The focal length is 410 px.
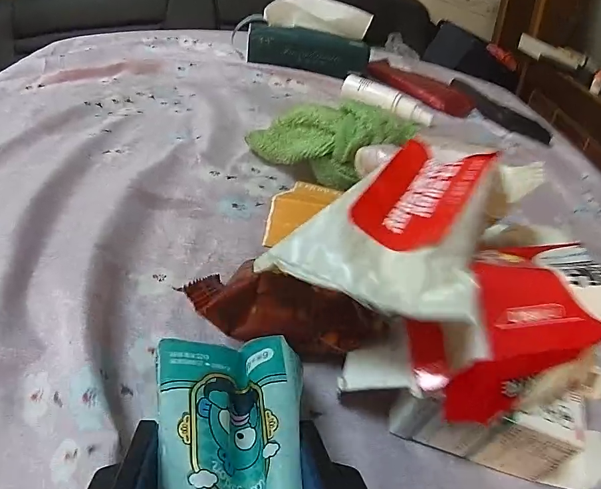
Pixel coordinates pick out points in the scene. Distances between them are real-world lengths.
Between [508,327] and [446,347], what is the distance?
0.073 ft

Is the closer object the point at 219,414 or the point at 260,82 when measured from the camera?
the point at 219,414

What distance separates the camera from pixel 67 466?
101mm

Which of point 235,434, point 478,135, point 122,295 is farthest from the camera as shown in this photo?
point 478,135

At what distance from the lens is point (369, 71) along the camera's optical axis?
53.1cm

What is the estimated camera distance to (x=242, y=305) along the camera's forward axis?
138mm

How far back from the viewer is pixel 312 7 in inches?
18.10

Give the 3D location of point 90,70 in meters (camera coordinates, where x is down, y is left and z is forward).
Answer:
(-0.217, 0.230, 0.404)

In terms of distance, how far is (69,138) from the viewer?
278mm

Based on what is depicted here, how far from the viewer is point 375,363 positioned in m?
0.134

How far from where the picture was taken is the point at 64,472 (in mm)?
100

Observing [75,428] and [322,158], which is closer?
[75,428]

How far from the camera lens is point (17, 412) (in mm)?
113

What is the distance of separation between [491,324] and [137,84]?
40.2cm

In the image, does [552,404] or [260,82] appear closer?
[552,404]

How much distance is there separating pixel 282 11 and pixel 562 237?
0.430 metres

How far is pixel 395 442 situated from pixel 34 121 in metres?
0.371

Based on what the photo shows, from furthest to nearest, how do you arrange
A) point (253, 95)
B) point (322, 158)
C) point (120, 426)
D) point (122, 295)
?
point (253, 95) → point (322, 158) → point (122, 295) → point (120, 426)

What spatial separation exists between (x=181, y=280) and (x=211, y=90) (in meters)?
0.271

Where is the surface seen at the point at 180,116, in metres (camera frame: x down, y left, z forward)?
(-0.113, 0.097, 0.329)

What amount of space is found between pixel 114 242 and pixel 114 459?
0.376 feet

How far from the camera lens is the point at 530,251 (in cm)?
14.7

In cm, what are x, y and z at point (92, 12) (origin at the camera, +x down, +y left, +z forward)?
(-93.1, 71.7, 123.3)
